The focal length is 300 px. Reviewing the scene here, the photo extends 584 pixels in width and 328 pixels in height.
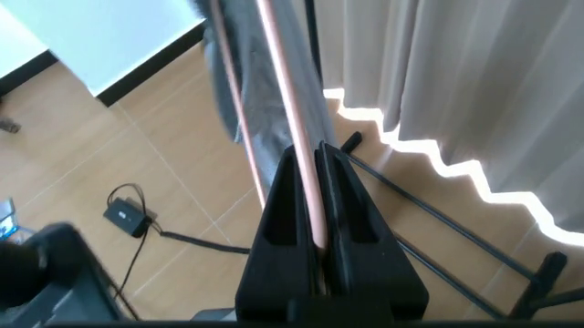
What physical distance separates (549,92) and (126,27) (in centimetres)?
184.4

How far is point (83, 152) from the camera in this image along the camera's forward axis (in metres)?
1.58

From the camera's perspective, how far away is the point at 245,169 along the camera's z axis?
4.189 feet

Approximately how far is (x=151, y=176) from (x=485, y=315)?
1382mm

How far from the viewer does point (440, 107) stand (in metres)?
0.90

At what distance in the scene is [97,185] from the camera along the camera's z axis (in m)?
1.44

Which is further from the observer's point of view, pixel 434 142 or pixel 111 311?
pixel 434 142

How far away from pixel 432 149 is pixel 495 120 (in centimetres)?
29.1

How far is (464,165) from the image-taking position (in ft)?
3.32

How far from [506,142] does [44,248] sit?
1067 millimetres

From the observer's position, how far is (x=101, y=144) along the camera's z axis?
157.5 centimetres

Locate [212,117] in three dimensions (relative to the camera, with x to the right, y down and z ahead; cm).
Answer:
(-39.5, -23.9, 147.7)

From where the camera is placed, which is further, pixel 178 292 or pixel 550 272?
pixel 178 292

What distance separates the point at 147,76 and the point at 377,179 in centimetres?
149.3

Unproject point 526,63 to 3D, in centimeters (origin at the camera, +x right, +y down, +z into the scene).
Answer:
(50.2, -22.1, 63.0)

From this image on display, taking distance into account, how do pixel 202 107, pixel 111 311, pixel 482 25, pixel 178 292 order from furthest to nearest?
pixel 202 107 > pixel 178 292 > pixel 482 25 > pixel 111 311

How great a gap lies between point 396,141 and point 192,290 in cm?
94.5

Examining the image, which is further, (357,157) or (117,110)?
(117,110)

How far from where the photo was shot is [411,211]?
102.0 centimetres

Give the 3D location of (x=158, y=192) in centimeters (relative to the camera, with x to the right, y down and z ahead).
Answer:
(-59.9, 11.9, 133.1)

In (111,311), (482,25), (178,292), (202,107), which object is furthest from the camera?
(202,107)

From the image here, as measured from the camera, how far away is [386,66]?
0.92 meters

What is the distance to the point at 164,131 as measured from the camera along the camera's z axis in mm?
1511
